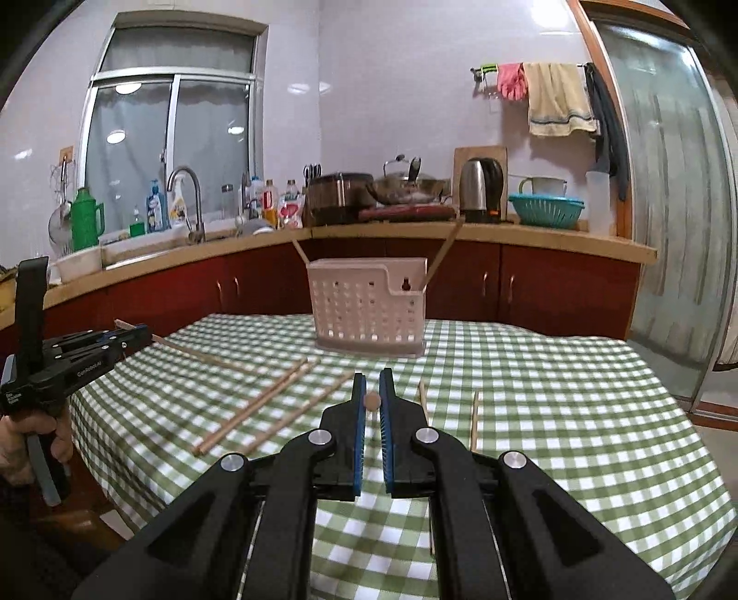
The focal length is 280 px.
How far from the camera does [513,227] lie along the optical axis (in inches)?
26.43

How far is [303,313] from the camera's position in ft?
3.63

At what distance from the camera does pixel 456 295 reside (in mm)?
759

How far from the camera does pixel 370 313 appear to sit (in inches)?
16.74

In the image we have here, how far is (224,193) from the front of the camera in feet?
4.37

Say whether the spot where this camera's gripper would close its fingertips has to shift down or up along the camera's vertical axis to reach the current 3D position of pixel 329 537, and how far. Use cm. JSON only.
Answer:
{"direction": "down", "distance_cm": 13.4}

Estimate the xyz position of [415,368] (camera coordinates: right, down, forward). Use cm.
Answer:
(6.4, 8.3, 40.4)

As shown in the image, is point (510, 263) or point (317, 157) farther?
point (317, 157)

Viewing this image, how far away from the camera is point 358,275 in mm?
408

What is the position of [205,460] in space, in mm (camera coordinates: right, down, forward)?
(-175, 157, 230)

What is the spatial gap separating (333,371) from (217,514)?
37.1 cm

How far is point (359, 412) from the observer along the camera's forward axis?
0.09 m

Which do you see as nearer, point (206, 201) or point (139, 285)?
point (139, 285)

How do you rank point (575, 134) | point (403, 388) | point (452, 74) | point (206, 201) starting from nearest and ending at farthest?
point (403, 388), point (575, 134), point (452, 74), point (206, 201)

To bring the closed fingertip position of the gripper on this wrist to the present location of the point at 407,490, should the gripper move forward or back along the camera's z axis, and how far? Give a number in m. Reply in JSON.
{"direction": "back", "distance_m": 0.068}

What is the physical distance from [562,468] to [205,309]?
3.058 feet

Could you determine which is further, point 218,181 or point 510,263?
point 218,181

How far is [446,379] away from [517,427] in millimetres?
128

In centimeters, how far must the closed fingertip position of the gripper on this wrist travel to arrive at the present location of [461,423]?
20.2

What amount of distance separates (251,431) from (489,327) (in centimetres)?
45.7

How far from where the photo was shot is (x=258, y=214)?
4.237 ft

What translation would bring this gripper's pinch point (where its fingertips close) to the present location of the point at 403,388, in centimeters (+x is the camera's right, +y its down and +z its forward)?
(4.1, 6.4, 23.0)

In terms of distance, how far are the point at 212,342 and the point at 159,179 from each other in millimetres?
1221

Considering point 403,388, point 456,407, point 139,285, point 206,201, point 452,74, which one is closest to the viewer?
point 456,407

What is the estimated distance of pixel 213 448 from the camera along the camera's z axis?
24.9 cm

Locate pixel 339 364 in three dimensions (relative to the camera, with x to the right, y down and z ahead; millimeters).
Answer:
(-49, 81, 428)

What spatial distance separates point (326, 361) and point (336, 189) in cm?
89.0
